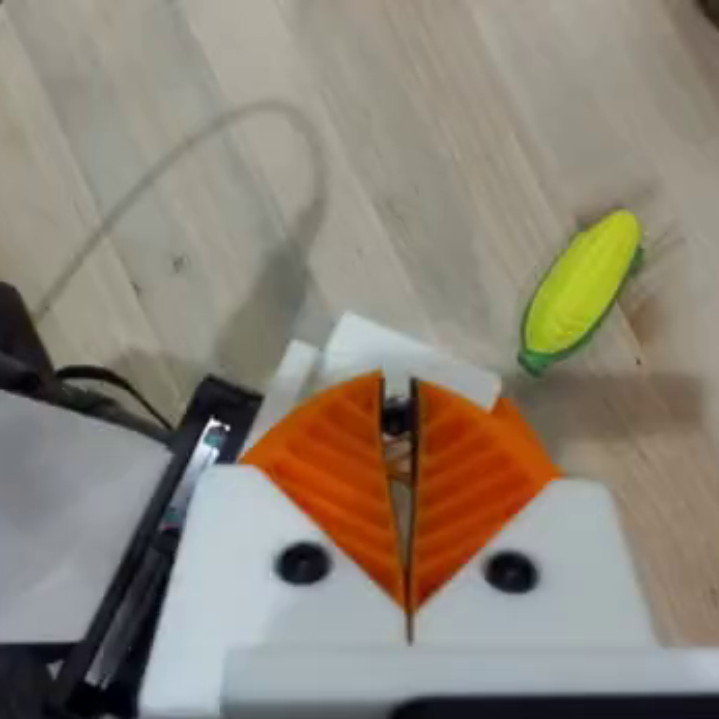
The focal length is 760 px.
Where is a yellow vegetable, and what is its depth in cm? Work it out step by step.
Pixel: (577, 286)
Opposite edges: (524, 368), (633, 211)
Span in the image = sqrt((633 - 524)^2 + (368 - 211)^2) = 191 px
Actual span ≈ 9.5 cm
Depth = focal length * actual span / span in the image = 760 * 9.5 / 191 = 37.8 cm
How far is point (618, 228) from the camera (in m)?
0.372
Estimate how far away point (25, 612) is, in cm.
18.3
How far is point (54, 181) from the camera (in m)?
0.422
